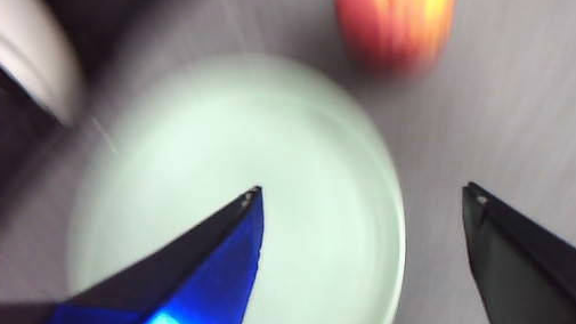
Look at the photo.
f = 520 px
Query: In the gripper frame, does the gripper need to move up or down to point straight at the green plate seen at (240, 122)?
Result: down
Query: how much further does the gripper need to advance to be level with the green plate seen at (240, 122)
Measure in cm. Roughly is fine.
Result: about 22 cm
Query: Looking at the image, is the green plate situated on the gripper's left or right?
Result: left
